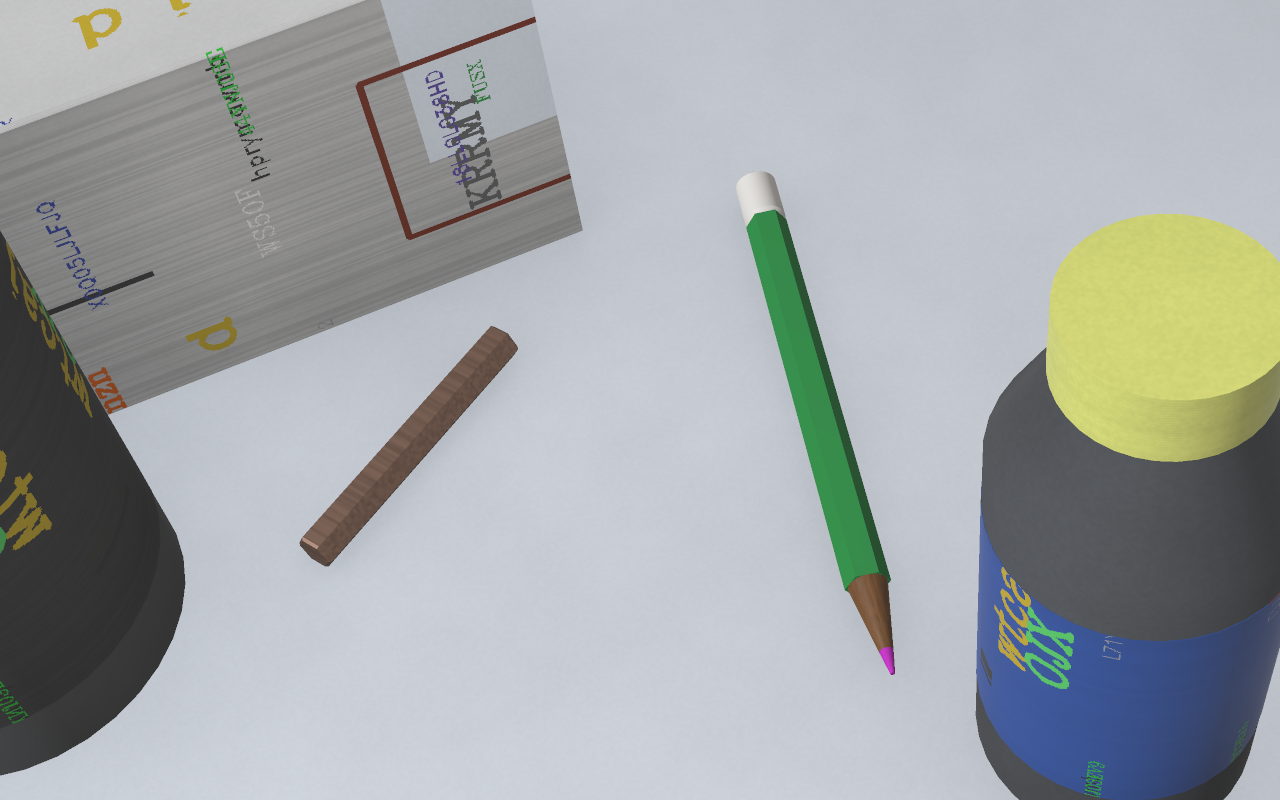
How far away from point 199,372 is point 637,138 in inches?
4.21

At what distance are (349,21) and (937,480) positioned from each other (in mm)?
136

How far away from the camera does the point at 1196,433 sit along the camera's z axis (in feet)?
0.783

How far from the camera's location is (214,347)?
1.289 feet

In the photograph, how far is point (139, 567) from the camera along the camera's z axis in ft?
1.137

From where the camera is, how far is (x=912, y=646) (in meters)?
0.342

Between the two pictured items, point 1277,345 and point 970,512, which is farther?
point 970,512

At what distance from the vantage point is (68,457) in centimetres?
31.8

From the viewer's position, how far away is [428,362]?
1.293ft

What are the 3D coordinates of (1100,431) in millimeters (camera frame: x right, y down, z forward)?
(58, 4, 244)

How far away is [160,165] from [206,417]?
0.061m

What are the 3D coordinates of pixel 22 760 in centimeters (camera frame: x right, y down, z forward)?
(-11.0, 6.4, 34.7)

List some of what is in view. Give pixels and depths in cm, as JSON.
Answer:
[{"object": "pencil", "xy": [818, 409], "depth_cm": 36.5}]

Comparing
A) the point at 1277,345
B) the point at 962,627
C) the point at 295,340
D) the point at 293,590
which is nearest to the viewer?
the point at 1277,345

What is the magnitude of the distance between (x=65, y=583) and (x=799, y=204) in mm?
169

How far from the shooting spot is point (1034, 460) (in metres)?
0.258

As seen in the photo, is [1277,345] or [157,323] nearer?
[1277,345]

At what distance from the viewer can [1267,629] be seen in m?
0.273
